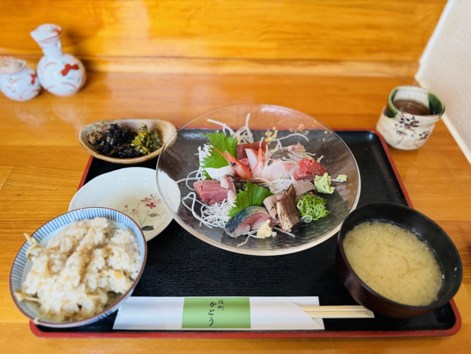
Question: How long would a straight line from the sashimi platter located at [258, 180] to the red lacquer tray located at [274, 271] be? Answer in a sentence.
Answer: My estimate is 0.098 metres.

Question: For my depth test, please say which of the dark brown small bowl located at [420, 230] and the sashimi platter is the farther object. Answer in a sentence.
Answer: The sashimi platter is further.

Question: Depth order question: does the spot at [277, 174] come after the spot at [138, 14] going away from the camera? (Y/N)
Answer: N

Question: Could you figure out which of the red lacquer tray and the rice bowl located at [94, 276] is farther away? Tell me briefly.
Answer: Looks like the red lacquer tray.

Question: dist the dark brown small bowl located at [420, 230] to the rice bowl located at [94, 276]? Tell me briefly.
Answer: Just about 0.281 metres.

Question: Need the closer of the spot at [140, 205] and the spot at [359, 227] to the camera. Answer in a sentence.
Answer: I'd say the spot at [359, 227].

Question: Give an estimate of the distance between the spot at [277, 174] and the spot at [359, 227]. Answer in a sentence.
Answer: I get 0.107 metres.

